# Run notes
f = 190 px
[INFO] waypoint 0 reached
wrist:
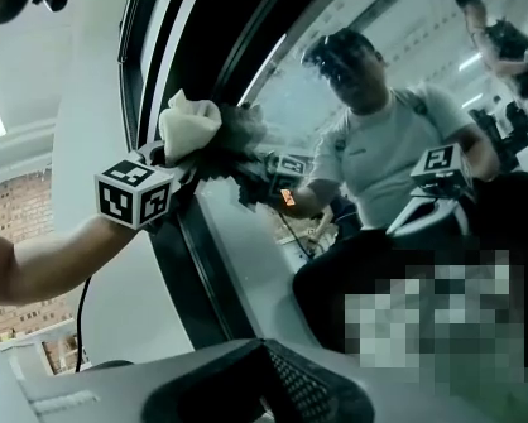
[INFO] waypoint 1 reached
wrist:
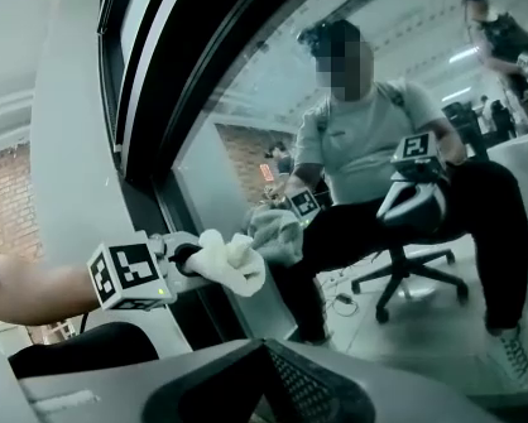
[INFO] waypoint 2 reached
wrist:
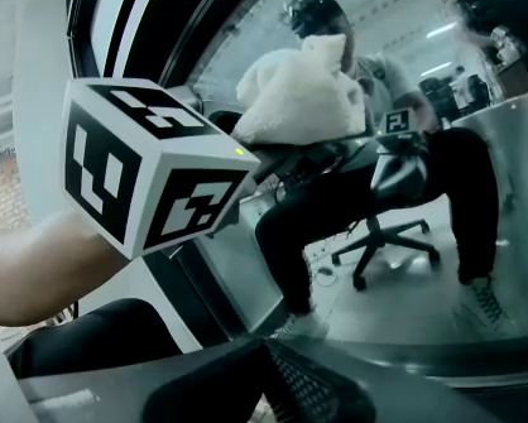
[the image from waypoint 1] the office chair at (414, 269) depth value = 71.5 centimeters
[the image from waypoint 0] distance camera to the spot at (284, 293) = 67.4 centimeters
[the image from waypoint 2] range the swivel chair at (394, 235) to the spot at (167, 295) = 102.5 centimeters
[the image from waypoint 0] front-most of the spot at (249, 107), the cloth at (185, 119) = the cloth at (185, 119)
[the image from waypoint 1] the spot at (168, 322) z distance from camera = 48.2 centimeters
